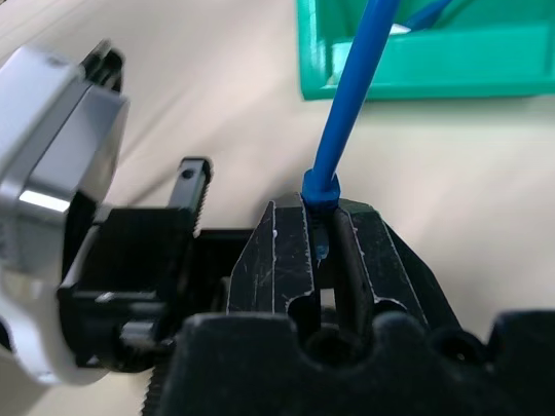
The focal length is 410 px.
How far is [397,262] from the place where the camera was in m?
0.075

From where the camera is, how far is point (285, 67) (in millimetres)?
247

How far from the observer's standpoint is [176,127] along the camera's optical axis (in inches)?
9.73

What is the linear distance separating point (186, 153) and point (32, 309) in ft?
0.452

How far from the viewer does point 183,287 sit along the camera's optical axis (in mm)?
133

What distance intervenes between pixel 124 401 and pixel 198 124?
15.0 cm

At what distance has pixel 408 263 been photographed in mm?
76

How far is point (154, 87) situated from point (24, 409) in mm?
200

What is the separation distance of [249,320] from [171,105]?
0.228m

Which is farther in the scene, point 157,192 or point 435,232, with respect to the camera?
point 157,192

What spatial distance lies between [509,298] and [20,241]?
0.142m

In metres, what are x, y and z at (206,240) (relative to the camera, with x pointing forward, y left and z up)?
(0.154, 0.027, -0.012)

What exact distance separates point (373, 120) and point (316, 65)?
4.2 centimetres

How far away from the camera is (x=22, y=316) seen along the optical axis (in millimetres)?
105

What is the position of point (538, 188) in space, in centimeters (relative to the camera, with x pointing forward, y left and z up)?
(15.2, -9.8, 0.7)

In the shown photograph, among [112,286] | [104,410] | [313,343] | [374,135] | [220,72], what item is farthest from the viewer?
[220,72]

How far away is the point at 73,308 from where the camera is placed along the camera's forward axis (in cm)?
11.8

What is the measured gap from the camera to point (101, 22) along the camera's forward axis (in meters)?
0.386

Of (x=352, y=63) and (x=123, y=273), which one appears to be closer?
(x=352, y=63)

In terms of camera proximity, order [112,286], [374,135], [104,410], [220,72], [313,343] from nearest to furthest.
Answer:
[313,343]
[112,286]
[104,410]
[374,135]
[220,72]

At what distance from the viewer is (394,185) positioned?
0.576ft

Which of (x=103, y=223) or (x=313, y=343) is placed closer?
(x=313, y=343)

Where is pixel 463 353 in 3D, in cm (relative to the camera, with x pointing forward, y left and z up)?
(6.3, -2.9, -2.3)
